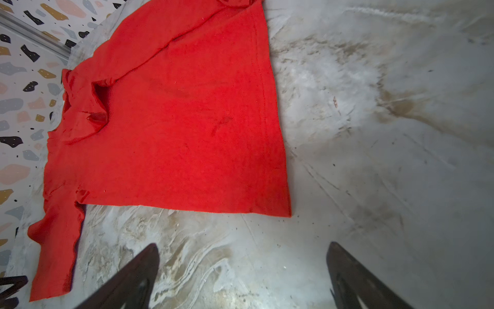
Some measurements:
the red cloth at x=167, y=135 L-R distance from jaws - left 101 millimeters
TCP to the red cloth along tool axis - 160 millimeters
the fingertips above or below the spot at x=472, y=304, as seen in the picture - above
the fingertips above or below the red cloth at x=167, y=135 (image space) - below
